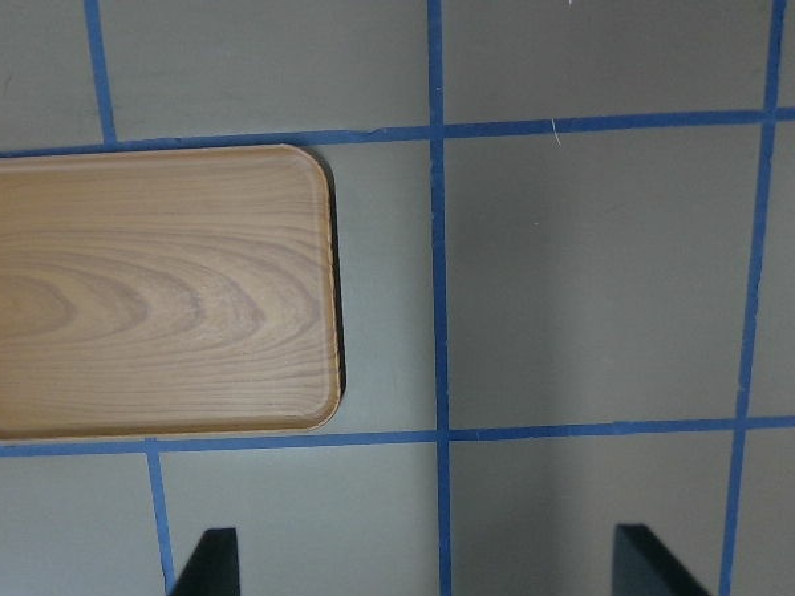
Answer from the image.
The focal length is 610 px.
The scene depth at the tray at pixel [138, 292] is 47.8 cm.
The side-to-side move that centers the gripper on the tray is 19.6 cm left.
